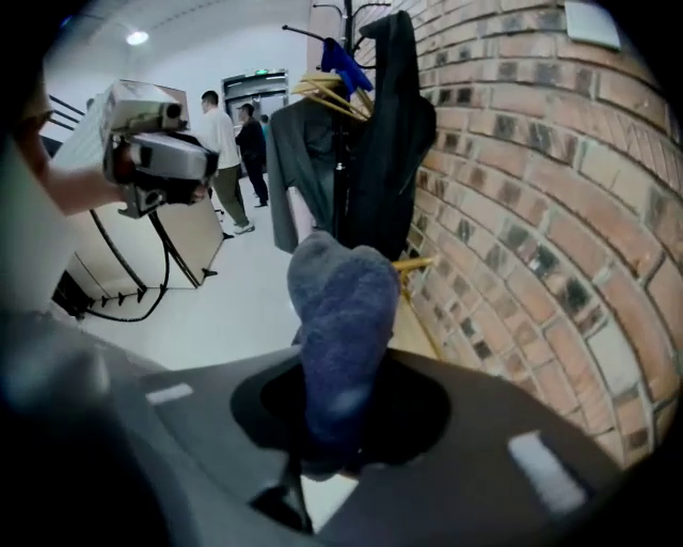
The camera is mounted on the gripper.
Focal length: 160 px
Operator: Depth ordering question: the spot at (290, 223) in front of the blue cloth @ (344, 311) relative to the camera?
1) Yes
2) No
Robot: 2)
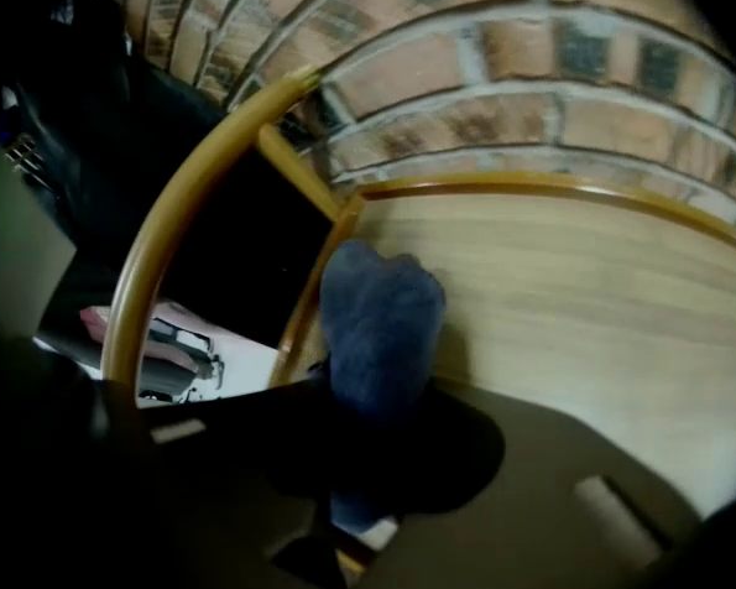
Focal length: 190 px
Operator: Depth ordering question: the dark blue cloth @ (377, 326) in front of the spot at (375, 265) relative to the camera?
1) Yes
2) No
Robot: 1)
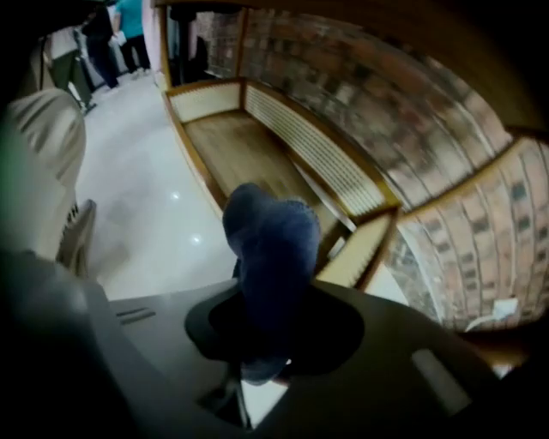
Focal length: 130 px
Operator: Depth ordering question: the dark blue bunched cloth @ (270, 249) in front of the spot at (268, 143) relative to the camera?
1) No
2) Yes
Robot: 2)
